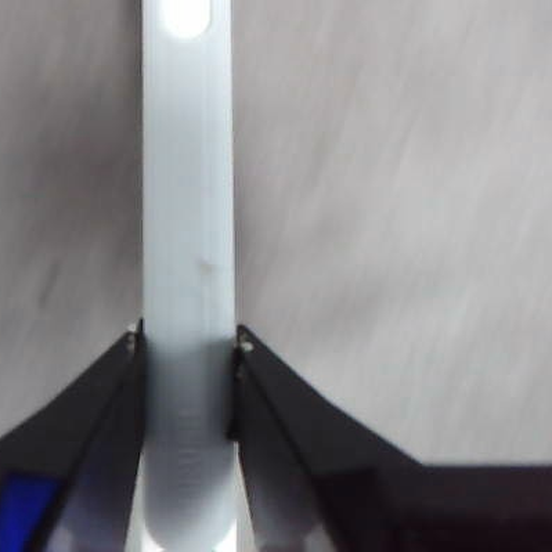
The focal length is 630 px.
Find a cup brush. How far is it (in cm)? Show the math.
Pixel: (188, 165)
Edge pixels: (143, 220), (233, 219)
Span in pixels = √((233 − 143)² + (220 − 219)²) = 90 px
Physical span ≈ 1.7 cm
Distance from the camera = focal length × physical span ÷ span in pixels = 630 × 1.7 ÷ 90 = 11.9 cm
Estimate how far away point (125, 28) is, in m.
0.251
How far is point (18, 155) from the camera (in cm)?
23.1
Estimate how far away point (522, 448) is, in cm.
23.5
